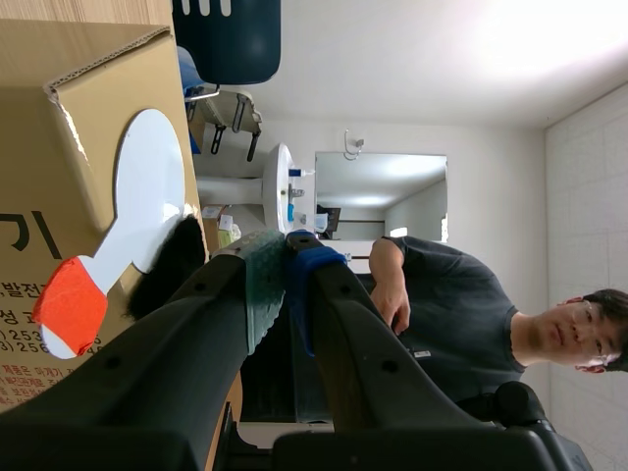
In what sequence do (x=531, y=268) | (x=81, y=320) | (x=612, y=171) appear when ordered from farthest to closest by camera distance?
(x=531, y=268) → (x=612, y=171) → (x=81, y=320)

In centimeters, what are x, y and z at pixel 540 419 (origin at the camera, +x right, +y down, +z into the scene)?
(48.6, 41.2, 83.9)

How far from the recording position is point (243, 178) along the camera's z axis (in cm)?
256.1

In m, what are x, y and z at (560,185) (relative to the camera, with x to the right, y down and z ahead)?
(1.585, -0.313, 2.506)

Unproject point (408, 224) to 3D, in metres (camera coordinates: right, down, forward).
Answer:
(0.708, -0.073, 3.089)

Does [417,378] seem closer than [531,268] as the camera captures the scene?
Yes

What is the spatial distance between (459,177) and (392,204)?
72.8 centimetres

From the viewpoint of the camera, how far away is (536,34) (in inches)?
70.14

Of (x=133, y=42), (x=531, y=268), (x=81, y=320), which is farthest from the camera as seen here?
(x=531, y=268)

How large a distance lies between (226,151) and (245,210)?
41.8 cm

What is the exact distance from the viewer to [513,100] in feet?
7.669

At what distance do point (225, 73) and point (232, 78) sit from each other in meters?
0.023

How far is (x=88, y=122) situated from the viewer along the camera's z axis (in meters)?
0.118

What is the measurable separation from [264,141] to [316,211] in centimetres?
61.9

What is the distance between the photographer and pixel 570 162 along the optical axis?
2.428 m

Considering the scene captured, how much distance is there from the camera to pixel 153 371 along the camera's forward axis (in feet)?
0.207

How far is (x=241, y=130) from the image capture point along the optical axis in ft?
8.358

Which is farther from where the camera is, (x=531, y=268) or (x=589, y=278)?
(x=531, y=268)

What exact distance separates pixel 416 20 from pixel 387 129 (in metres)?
0.971

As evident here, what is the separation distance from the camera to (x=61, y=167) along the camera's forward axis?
115 millimetres

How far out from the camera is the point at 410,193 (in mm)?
3135

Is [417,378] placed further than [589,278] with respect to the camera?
No
